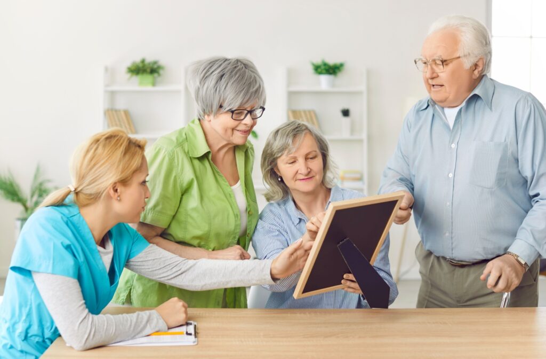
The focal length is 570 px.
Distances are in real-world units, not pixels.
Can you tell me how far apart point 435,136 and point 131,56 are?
3869 mm

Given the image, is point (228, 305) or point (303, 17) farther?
point (303, 17)

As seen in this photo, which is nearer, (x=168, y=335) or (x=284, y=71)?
(x=168, y=335)

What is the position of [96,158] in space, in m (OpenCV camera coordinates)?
(-0.51, -0.06, 1.66)

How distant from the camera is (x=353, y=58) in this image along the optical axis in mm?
5523

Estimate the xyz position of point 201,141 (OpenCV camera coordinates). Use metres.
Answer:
(-0.26, -0.14, 2.10)

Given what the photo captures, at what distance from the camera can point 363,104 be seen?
18.0 ft

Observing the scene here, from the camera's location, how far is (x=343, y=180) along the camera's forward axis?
5.49m

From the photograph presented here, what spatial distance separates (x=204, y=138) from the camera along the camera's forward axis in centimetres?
211

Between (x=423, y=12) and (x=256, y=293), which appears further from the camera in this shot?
(x=423, y=12)

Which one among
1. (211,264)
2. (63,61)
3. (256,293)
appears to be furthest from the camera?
(63,61)

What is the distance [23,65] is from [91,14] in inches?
31.9

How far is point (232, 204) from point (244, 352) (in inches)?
28.0

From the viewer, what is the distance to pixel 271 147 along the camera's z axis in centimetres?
226

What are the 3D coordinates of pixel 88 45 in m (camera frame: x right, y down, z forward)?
(-1.75, -1.27, 5.41)

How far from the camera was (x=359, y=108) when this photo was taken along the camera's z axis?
18.3 ft

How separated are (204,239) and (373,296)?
2.12 feet

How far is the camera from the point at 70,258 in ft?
5.12

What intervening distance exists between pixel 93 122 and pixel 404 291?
332 cm

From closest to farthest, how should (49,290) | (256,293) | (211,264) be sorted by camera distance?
(49,290) → (211,264) → (256,293)

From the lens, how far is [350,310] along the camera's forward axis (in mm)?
1895

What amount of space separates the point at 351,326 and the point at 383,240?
0.31 meters

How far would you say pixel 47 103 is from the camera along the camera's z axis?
5.43 m
